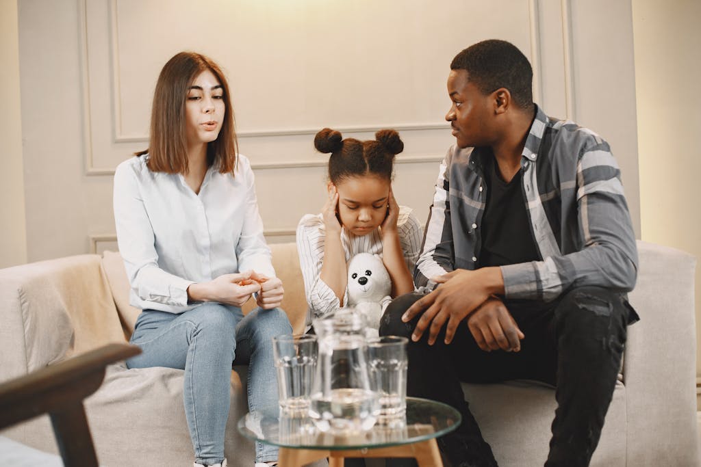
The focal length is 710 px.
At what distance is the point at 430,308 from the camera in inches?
62.5

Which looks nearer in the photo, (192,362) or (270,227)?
(192,362)

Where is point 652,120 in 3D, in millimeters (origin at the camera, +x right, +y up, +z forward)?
(1280, 478, 3021)

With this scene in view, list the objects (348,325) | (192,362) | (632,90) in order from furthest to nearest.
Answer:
(632,90), (192,362), (348,325)

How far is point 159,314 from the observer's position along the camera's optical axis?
1991mm

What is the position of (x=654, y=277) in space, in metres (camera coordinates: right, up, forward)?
(0.78, -0.11, 1.83)

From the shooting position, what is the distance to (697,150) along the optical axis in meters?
2.96

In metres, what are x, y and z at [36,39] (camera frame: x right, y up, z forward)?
(-1.31, 0.81, 2.97)

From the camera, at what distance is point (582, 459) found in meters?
1.38

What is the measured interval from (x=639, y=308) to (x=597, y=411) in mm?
511

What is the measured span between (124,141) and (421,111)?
4.06 ft

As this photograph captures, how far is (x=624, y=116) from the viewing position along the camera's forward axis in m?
2.86

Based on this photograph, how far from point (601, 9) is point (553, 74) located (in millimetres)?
315

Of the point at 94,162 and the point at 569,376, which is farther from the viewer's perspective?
the point at 94,162

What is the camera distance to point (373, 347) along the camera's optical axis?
114cm

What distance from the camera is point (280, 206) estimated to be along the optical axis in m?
2.93

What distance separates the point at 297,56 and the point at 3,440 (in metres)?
2.10

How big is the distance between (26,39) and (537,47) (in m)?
2.11

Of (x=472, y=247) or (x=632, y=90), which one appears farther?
(x=632, y=90)

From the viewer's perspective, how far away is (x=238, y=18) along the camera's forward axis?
292 centimetres

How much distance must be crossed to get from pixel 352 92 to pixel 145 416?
5.25 ft

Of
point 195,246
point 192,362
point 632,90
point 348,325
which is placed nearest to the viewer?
point 348,325

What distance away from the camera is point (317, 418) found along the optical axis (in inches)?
44.8
